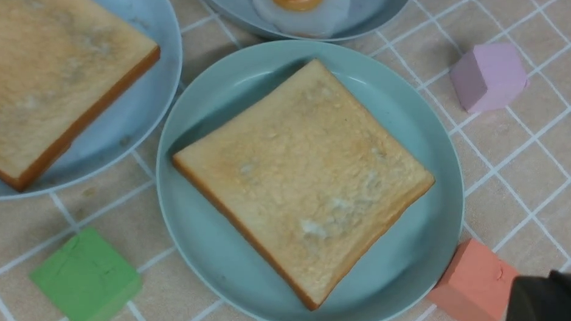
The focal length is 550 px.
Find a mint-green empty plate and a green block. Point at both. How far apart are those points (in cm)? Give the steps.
Mint-green empty plate: at (429, 137), depth ≈ 36.7 cm
Green block: at (86, 279), depth ≈ 25.5 cm
Gap in the image plane ≈ 19.3 cm
Depth gap = 36.7 - 25.5 = 11.2 cm
Distance = sqrt(gap in the image plane^2 + depth gap^2) = sqrt(19.3^2 + 11.2^2) = 22.3 cm
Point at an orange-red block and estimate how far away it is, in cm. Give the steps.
Location: (472, 283)
Edge pixels: (456, 320), (497, 255)
Size in the image = sqrt((497 - 456)^2 + (320 - 255)^2) = 77 px
Real size ≈ 4.6 cm
Distance = focal length * real size / size in the image = 550 * 4.6 / 77 = 32.9 cm
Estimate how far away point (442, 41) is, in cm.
41.7
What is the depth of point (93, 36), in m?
0.32
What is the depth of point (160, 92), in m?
0.33
